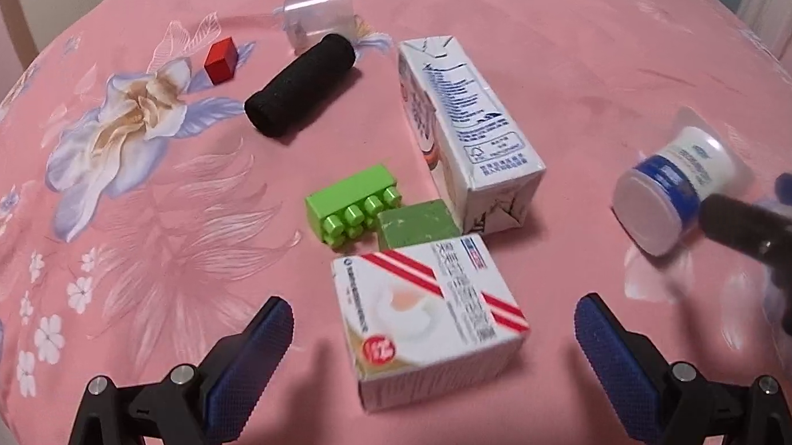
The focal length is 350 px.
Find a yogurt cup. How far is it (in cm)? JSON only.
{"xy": [669, 189], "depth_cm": 13.8}
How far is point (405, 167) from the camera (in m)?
0.20
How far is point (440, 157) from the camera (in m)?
0.17
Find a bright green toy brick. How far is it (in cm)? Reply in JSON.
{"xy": [352, 203], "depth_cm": 15.5}
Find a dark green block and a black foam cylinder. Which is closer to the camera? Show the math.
Dark green block: pixel (418, 223), depth ≈ 14.3 cm
Black foam cylinder: pixel (300, 86), depth ≈ 20.2 cm
Compare the depths: 14.3 < 20.2
Closer to the camera: dark green block
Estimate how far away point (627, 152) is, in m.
0.22
